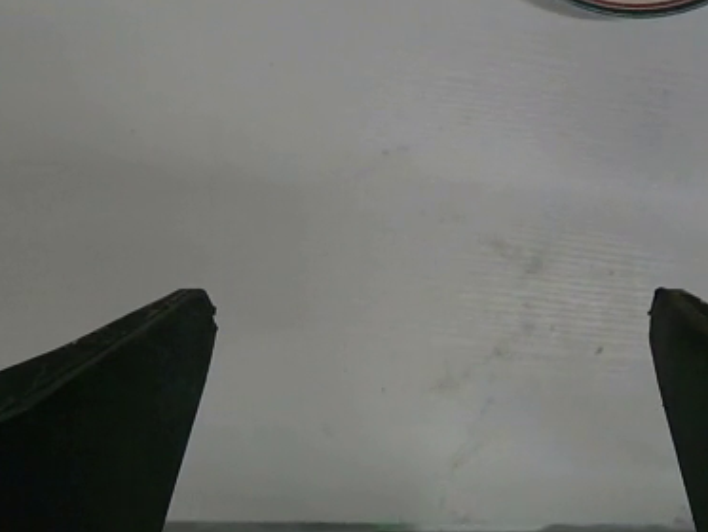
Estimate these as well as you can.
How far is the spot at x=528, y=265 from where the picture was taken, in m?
Roughly 0.365 m
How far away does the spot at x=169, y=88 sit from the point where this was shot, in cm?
Roughly 32.5 cm
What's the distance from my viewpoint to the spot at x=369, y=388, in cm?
Roughly 38.7 cm
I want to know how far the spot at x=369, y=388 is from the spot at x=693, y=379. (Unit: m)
Roughly 0.276 m
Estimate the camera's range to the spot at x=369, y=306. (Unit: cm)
Roughly 37.0 cm
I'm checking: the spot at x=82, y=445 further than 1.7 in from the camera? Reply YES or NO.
YES
